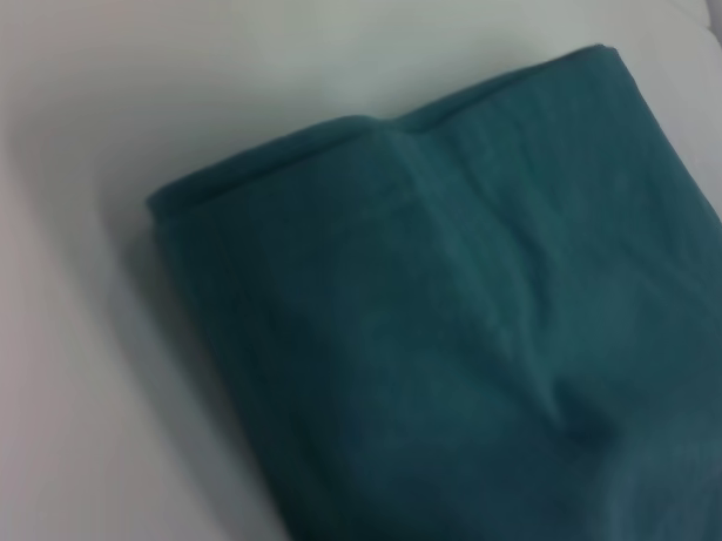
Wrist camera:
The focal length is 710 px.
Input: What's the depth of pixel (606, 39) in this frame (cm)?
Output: 44.3 cm
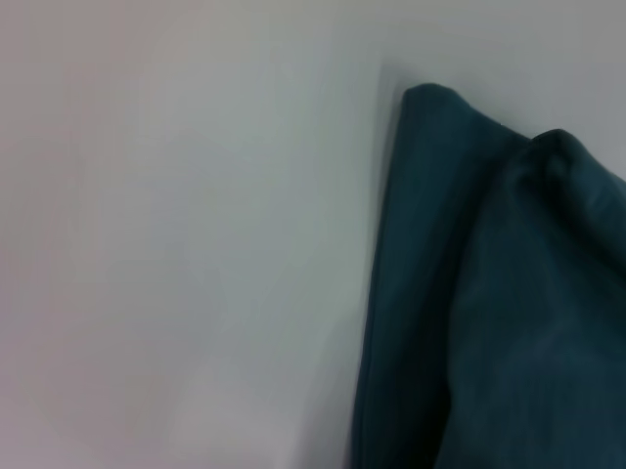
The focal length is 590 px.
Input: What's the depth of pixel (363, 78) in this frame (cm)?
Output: 25.6 cm
